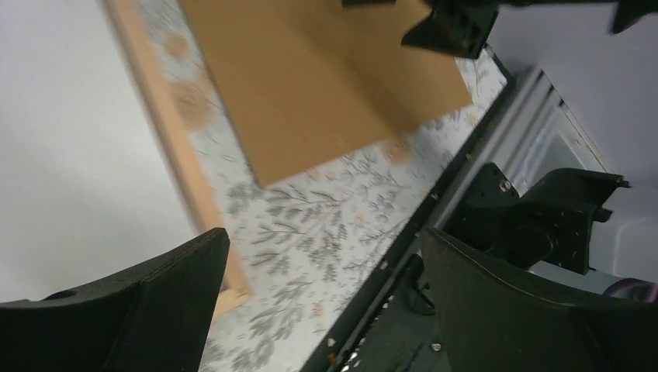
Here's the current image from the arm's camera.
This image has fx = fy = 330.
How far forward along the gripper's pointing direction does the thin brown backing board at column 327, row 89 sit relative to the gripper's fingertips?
It's 223 millimetres.
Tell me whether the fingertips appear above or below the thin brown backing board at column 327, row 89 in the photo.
The fingertips appear below the thin brown backing board at column 327, row 89 in the photo.
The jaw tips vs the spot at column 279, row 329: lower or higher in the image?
The jaw tips are higher in the image.
